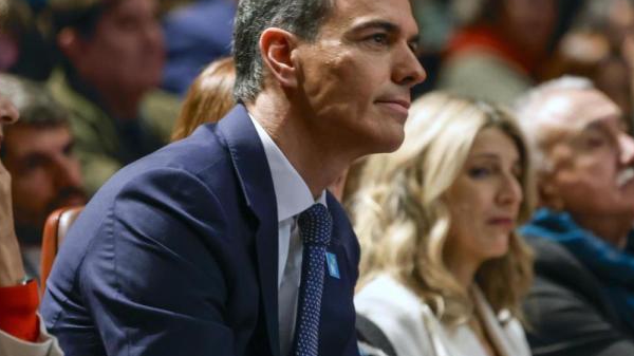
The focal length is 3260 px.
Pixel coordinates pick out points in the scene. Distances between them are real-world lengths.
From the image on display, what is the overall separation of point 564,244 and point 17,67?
2.25 m

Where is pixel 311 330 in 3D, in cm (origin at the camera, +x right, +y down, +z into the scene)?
(-1, 24, 521)

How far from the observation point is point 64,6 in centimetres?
985

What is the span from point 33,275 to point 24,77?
2238 millimetres

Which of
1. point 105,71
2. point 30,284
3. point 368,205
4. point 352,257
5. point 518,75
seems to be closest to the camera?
point 30,284

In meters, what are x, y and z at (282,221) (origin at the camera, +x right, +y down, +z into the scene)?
(-0.06, 0.07, 5.30)

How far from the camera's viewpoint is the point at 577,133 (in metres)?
8.30

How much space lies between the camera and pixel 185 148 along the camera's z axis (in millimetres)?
5155

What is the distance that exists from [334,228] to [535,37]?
769cm

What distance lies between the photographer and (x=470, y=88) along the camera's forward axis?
1235cm

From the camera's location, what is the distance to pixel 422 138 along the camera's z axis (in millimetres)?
7110

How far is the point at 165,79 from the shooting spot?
36.7 feet

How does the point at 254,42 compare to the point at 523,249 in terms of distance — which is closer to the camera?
the point at 254,42

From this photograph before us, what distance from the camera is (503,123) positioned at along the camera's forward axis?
23.7 feet

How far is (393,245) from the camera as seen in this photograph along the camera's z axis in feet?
22.6

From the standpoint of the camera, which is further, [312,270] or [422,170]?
[422,170]

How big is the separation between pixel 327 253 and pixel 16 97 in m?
2.24

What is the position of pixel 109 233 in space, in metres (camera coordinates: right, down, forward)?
(-0.31, 0.08, 4.90)

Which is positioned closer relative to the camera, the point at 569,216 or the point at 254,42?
the point at 254,42

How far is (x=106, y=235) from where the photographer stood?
193 inches

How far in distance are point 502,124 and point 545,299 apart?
56cm

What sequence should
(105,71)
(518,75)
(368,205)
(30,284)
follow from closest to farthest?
(30,284), (368,205), (105,71), (518,75)

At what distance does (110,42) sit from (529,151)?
8.89 ft
